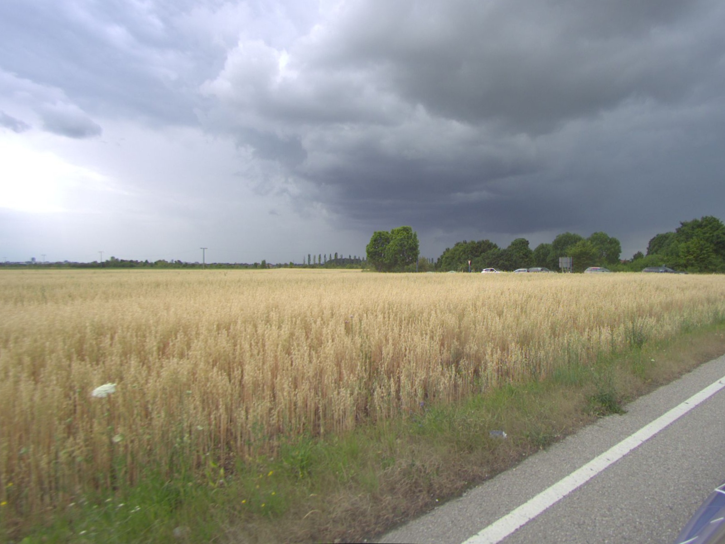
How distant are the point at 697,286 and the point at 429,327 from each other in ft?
44.1

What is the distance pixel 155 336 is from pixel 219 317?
0.92 metres

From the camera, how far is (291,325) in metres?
5.15

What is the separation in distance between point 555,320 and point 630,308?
2827 millimetres

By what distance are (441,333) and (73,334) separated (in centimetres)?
467

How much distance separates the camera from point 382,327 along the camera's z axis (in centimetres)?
574

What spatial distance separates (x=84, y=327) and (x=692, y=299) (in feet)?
44.4

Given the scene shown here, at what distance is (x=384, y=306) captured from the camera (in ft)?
21.6

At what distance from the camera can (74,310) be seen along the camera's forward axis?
17.3 ft

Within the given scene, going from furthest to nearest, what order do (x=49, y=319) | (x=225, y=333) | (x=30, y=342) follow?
(x=225, y=333)
(x=49, y=319)
(x=30, y=342)

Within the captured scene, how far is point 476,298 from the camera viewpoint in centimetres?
779

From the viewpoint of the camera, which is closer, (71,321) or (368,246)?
(71,321)

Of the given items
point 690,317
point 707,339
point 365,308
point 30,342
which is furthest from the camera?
point 690,317

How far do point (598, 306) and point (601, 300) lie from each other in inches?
13.8

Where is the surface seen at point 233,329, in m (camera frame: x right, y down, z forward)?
(-1.39, 0.59, 4.85)

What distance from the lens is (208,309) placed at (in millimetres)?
5482

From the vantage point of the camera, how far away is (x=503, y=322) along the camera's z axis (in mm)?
6837

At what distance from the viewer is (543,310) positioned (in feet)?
25.3

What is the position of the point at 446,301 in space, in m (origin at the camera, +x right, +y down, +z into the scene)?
(1.45, 0.49, 7.75)

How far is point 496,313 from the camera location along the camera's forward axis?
7451 millimetres

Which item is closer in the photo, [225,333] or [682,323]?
[225,333]

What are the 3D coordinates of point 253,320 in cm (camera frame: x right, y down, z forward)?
(-130, 56, 539)

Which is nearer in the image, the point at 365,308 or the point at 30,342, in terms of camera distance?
the point at 30,342
